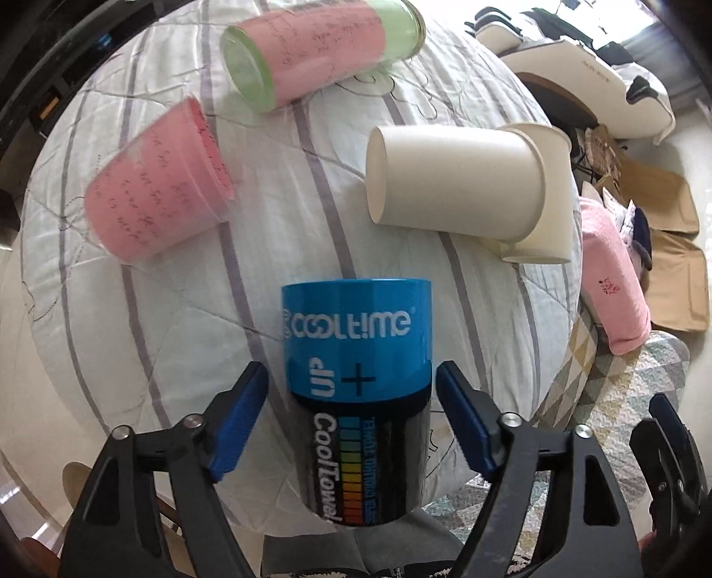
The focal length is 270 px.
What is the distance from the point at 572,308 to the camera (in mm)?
199

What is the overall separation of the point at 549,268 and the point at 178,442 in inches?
10.28

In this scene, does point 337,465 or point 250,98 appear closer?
point 337,465

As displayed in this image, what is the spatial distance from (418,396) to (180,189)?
0.12 m

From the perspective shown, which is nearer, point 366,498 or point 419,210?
point 366,498

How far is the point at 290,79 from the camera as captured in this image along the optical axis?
0.369ft

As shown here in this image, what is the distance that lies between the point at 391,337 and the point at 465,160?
0.09m

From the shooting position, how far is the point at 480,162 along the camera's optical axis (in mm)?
109

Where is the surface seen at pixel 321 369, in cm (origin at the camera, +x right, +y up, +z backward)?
(-1.0, -2.5, -8.8)

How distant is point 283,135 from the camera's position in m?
0.14

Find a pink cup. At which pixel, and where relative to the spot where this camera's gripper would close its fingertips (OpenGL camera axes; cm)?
[158, 178], offset (-7.5, 8.0, 4.9)

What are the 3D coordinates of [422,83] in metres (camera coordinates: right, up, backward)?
(0.060, 0.173, -0.172)

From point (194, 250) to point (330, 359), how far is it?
0.10m

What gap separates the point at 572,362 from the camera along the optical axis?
2.151 feet

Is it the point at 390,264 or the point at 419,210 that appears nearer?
the point at 419,210

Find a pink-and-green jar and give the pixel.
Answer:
[321,51]

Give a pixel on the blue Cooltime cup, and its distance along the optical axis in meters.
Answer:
(357,391), 0.085 meters

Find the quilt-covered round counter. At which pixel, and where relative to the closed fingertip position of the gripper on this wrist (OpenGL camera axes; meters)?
(312, 187), offset (-0.021, 0.094, -0.016)

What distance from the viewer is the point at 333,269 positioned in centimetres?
14.6

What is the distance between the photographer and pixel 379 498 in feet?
0.28

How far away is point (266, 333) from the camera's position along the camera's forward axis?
13.6 centimetres
